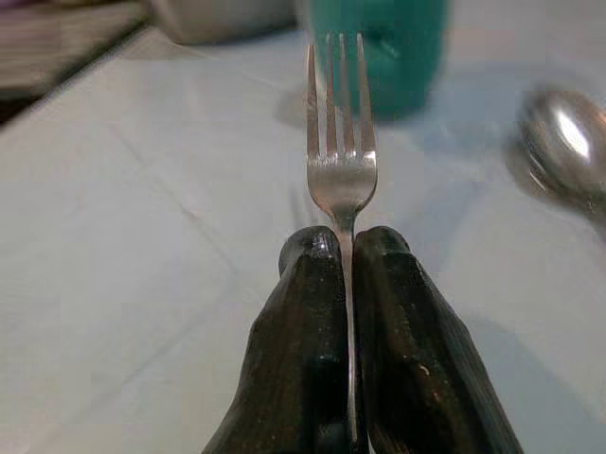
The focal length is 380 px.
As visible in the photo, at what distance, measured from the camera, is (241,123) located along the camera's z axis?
0.803 ft

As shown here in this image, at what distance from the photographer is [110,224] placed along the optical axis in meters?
0.182

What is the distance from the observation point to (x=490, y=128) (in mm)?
196

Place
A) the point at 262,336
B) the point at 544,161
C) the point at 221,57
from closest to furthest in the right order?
the point at 262,336 < the point at 544,161 < the point at 221,57

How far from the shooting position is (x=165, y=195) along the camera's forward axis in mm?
193

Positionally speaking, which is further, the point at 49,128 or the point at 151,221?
the point at 49,128

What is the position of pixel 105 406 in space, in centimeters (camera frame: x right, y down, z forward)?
(-5.8, 5.5, 11.4)

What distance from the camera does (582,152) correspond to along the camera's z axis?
0.145 m

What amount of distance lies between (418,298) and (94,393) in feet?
0.343

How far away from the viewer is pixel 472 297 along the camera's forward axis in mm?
122

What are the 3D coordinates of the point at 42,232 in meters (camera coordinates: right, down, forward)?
(-0.124, 0.005, 0.185)

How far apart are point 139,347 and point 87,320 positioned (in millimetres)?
27

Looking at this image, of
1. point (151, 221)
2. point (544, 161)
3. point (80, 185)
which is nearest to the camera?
point (544, 161)

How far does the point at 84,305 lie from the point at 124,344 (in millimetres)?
29

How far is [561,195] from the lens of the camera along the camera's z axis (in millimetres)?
152

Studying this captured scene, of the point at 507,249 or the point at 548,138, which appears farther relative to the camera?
the point at 548,138

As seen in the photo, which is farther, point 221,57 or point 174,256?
point 221,57

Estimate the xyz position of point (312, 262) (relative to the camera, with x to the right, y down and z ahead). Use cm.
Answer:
(0.2, 0.8, 7.9)

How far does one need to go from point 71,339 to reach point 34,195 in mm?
117

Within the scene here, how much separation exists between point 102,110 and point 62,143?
5.2cm

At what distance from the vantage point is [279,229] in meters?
0.160

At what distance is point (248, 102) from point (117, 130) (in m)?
0.091

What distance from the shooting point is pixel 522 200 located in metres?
0.152
